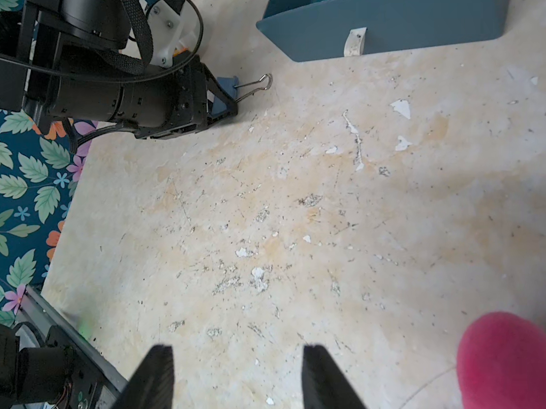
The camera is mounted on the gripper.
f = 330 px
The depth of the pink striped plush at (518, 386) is 13.4 cm.
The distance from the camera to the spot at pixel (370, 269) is 24.7 cm.
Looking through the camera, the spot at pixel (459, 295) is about 21.5 cm away.
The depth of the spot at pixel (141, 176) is 48.0 cm.
